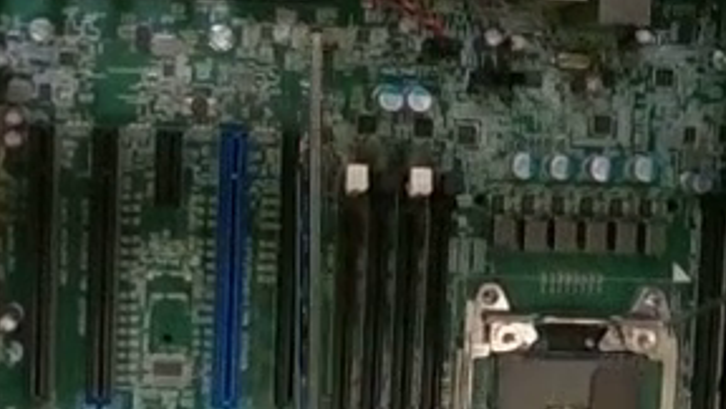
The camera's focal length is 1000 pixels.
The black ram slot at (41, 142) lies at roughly 317 mm from the camera.
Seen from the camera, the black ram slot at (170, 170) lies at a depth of 321 mm.
